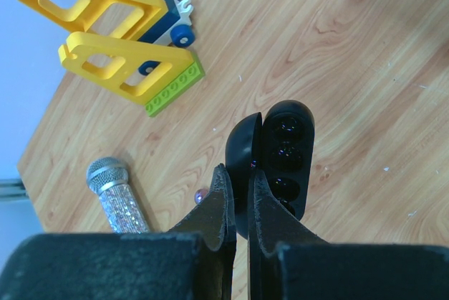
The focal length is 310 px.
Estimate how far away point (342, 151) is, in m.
0.28
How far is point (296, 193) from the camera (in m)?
0.15
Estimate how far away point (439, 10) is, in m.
0.25
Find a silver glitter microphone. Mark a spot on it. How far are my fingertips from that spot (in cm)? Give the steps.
Where the fingertips would meet: at (243, 175), depth ≈ 14.9 cm
Silver glitter microphone: at (107, 171), depth ≈ 38.3 cm
Ahead = object depth - fingertip depth = 38.3 - 14.9 = 23.4 cm
Right of the fingertips ≈ -17.1 cm
Down from the fingertips ≈ 2.3 cm
Distance = √(ahead² + right² + down²) = √(23.4² + (-17.1)² + 2.3²) = 29.1 cm
